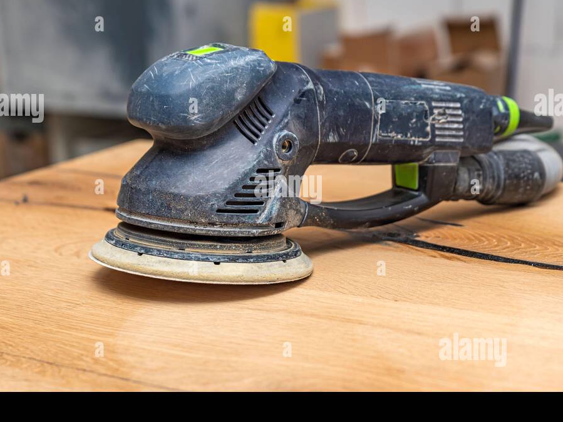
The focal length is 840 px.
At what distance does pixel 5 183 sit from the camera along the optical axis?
1.37m

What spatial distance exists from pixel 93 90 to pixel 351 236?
1.51m

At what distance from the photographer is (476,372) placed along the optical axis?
723mm

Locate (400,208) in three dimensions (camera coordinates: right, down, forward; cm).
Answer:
(15, 0, 107)

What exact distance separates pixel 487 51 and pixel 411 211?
4.37 ft

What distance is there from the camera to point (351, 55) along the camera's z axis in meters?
2.26

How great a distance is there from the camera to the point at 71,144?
274 centimetres

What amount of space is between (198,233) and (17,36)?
6.08ft

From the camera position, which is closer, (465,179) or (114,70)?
(465,179)

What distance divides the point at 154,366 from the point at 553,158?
74 cm

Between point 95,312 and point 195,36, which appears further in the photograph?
point 195,36

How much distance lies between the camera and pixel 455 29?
230 centimetres

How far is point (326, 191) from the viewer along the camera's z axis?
129 centimetres

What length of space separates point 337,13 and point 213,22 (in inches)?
15.3

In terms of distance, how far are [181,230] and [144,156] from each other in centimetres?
11

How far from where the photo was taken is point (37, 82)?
252 cm

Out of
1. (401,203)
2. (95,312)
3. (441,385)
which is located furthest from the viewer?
(401,203)

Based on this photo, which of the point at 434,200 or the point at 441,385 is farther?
the point at 434,200

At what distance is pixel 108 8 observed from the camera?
7.59ft

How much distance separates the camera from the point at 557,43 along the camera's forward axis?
235 centimetres

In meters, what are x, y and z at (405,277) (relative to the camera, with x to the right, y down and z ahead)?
(0.14, 0.07, 0.95)

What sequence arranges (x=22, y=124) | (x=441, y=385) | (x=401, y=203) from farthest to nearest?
(x=22, y=124) > (x=401, y=203) > (x=441, y=385)

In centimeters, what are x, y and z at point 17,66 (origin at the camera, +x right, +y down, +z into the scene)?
(-79, -44, 254)
